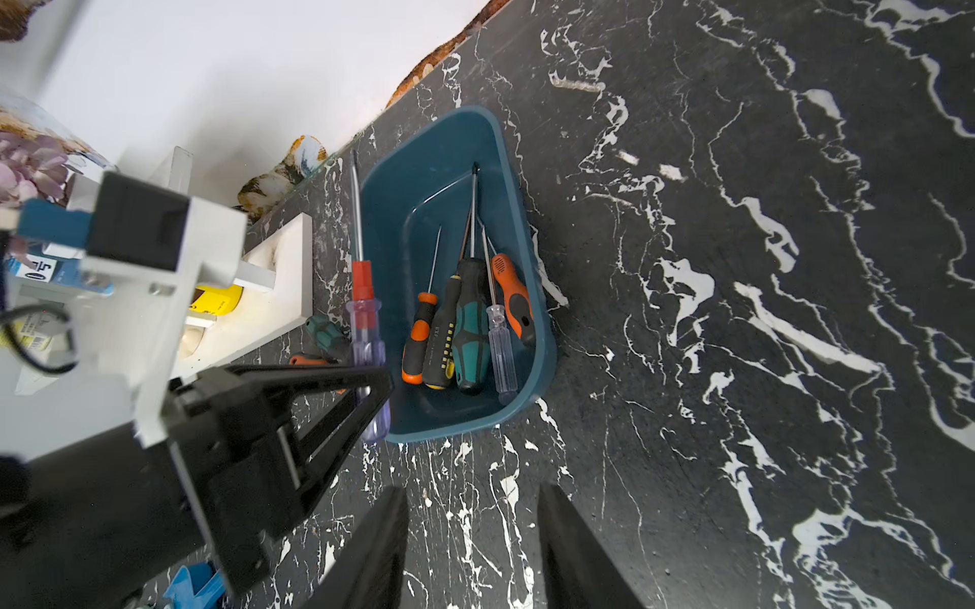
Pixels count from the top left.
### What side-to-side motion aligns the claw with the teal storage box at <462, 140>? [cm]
Around 1.3 cm left.

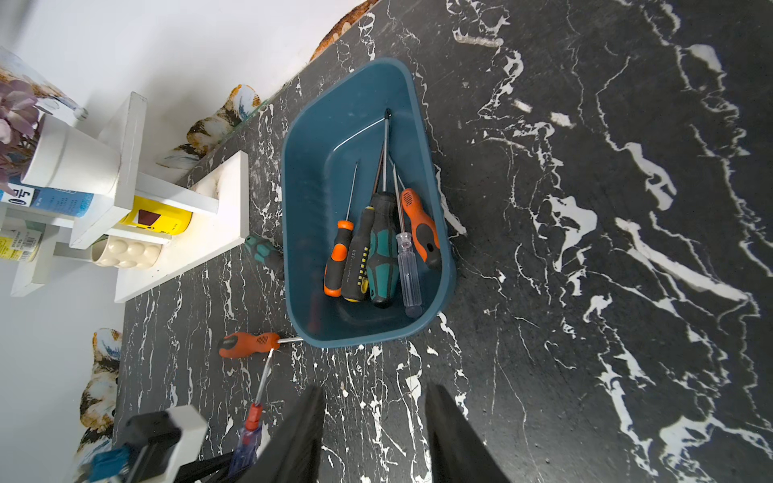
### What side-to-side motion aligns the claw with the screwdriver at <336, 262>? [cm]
Around 4.4 cm left.

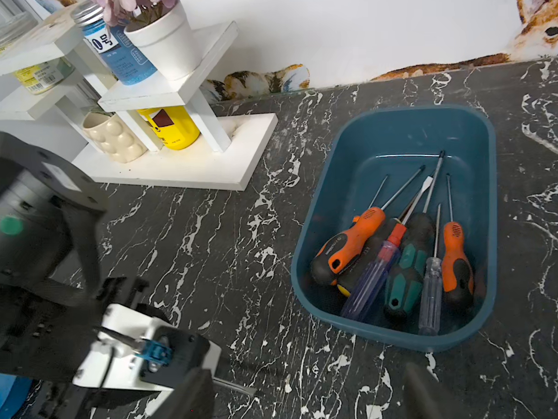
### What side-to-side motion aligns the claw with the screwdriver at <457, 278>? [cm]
Around 12.8 cm right.

